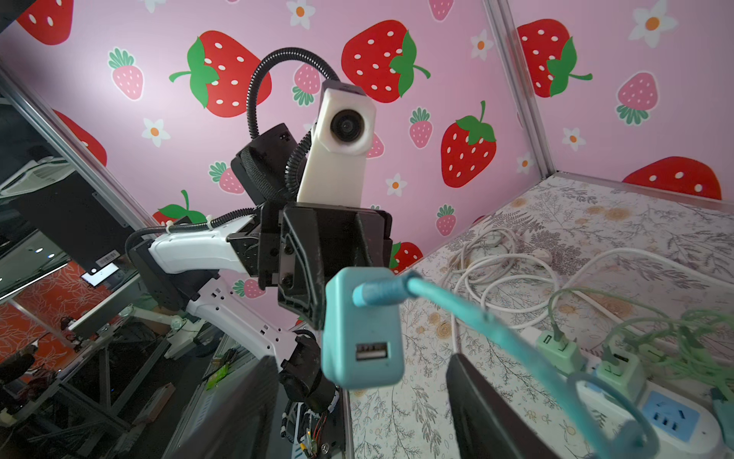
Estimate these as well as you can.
### To aim the TCP right at the teal-blue plug located at (375, 357), is that up or down in the image?
up

